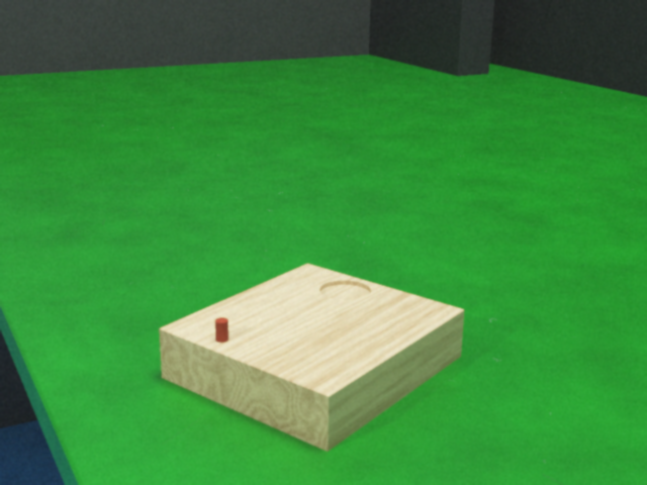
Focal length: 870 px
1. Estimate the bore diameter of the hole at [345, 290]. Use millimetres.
35
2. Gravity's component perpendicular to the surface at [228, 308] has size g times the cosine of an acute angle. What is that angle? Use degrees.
0
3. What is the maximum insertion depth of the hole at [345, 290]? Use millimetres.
3
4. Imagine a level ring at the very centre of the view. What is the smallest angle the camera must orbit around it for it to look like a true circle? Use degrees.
70
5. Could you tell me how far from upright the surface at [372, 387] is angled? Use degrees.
0
